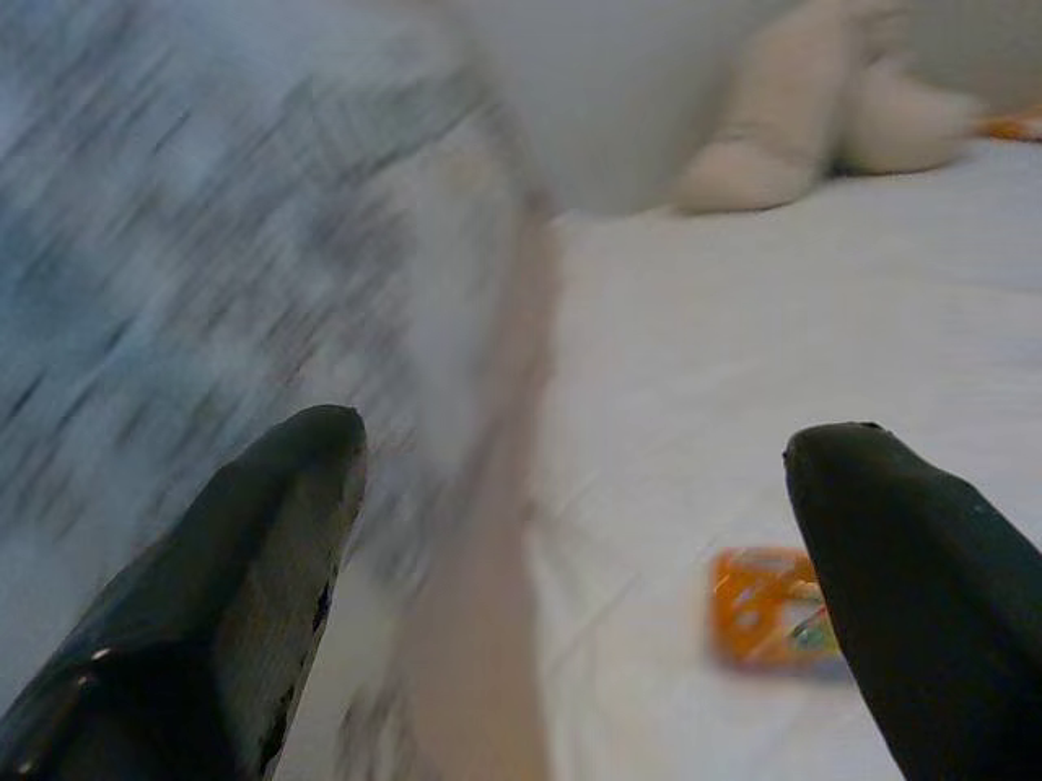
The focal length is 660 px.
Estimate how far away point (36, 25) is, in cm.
19.7
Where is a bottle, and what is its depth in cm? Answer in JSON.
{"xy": [766, 612], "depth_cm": 31.6}
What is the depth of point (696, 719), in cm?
30.5
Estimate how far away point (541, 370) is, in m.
0.677
